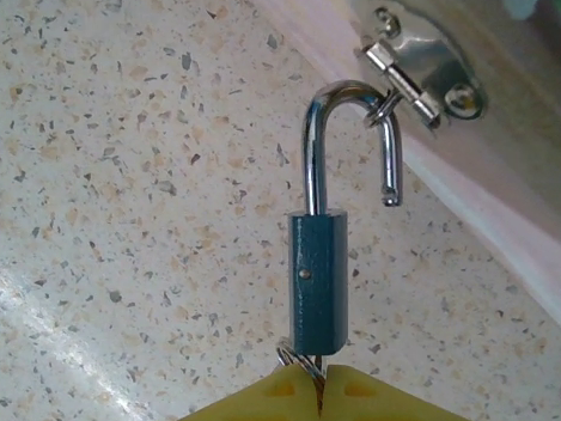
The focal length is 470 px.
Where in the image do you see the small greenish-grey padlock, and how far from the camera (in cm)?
(317,282), 8.0 cm

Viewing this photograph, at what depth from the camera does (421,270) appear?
0.464ft

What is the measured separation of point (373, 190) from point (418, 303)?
0.04 m

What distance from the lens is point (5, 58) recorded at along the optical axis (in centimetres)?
14.7

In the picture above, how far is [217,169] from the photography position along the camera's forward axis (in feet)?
0.47

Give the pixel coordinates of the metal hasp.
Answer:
(419,66)

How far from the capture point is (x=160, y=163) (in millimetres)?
145

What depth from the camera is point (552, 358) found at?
14.0 centimetres

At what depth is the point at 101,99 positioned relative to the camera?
14.5 cm

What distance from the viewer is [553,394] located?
0.14m

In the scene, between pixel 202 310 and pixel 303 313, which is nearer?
pixel 303 313

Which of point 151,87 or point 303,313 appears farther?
point 151,87

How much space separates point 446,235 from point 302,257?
77 millimetres

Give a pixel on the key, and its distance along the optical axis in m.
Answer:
(319, 364), 0.087 m

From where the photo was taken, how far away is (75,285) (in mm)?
146

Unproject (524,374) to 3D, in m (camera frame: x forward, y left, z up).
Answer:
(0.140, -0.076, -0.052)

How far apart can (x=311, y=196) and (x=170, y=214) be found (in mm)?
75

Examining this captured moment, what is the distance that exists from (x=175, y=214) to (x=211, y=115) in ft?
0.10

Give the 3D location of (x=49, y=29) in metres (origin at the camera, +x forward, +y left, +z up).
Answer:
(0.146, 0.069, 0.055)
